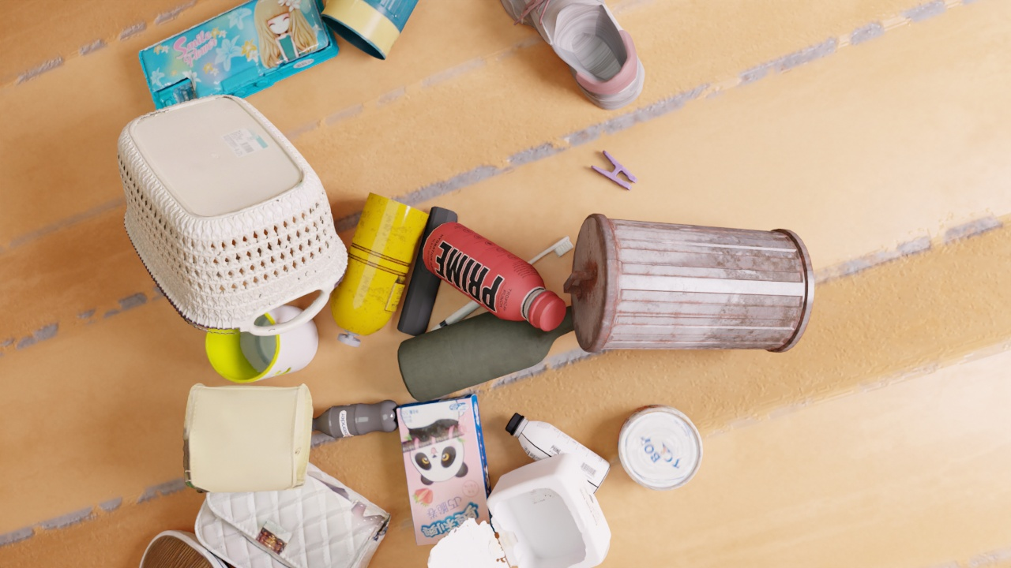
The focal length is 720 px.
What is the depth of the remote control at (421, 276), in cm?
81.5
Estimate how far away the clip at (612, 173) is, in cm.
78.8
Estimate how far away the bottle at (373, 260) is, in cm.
79.7
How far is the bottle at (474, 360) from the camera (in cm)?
77.3
